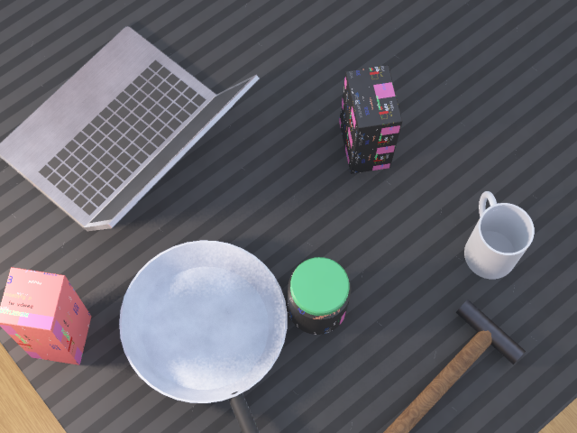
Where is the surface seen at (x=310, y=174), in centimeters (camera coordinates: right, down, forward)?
(3.5, -6.6, 152.3)

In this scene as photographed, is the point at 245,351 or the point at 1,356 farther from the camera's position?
the point at 1,356

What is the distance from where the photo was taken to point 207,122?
1368 millimetres

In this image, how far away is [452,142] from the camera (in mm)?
1546

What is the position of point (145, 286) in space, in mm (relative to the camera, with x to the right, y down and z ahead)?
(-210, 103, 1428)

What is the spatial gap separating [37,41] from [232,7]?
32.7cm

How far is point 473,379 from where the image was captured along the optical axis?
1408 mm

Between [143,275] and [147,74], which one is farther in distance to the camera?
[147,74]

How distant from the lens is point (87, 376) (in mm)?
1402

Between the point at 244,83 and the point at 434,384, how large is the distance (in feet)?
1.668

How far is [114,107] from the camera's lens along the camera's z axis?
5.076 ft

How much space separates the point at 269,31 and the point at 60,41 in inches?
13.56

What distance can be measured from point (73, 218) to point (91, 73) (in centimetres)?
25.1

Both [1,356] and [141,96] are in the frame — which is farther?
[1,356]

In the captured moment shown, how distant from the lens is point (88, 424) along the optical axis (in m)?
1.377

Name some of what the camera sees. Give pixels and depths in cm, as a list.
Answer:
- jar (318,296): 133.8 cm

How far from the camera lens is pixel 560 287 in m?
1.461

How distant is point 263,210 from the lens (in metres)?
1.500
